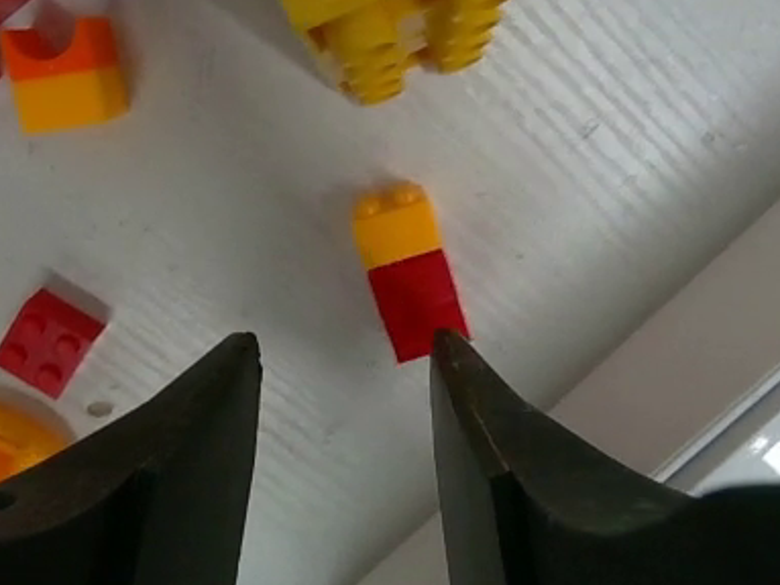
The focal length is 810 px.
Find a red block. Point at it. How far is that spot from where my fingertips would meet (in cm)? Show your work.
Where the fingertips would meet: pixel (344, 348), depth ≈ 14.9 cm
Red block: pixel (416, 294), depth ≈ 16.0 cm
Forward = object depth - fingertip depth = 16.0 - 14.9 = 1.1 cm
Right of the fingertips ≈ 1.4 cm
Down from the fingertips ≈ -0.9 cm
Straight-line distance = √(forward² + right² + down²) = √(1.1² + 1.4² + (-0.9)²) = 2.0 cm
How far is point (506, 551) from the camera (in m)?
0.07
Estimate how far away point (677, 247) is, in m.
0.17
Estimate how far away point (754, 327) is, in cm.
14.4
